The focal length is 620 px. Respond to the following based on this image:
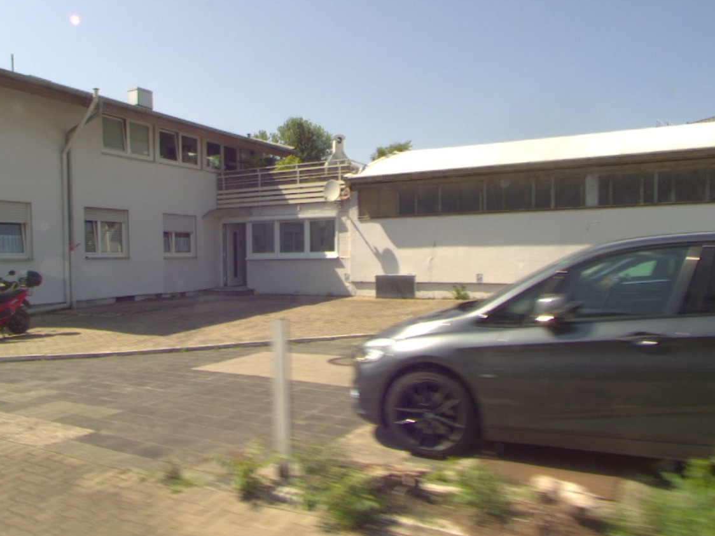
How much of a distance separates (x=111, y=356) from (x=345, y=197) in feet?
37.4

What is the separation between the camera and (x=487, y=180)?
17.9 meters

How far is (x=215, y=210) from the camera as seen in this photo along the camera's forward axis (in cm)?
2092

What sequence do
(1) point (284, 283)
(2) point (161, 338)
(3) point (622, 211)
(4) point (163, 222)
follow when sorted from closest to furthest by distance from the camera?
(2) point (161, 338)
(3) point (622, 211)
(4) point (163, 222)
(1) point (284, 283)

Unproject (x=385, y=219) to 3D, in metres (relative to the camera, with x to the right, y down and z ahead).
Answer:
(0.76, -1.41, 19.02)

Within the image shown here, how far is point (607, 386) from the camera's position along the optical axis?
4.17 m

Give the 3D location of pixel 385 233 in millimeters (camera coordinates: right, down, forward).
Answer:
(758, -1012, 19049)

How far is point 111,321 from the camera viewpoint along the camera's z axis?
12919 mm

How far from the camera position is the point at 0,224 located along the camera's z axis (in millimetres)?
16570

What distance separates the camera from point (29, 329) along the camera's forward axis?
1172cm

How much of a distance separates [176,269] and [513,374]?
647 inches

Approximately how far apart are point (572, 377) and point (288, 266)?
16.6 metres

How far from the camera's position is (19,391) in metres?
6.36

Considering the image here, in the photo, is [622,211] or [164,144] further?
[164,144]

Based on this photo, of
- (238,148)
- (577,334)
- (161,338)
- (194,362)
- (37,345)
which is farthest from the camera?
(238,148)

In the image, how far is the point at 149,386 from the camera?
677 centimetres

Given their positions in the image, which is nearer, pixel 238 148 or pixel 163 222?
pixel 163 222

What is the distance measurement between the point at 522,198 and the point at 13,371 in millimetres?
13647

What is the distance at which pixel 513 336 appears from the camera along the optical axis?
14.8 feet

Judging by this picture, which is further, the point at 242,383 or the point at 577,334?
the point at 242,383

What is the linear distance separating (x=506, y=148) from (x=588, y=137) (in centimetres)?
232

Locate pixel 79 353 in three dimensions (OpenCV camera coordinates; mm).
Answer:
(-4359, 1294, 9284)

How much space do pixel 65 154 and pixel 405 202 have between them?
10283mm
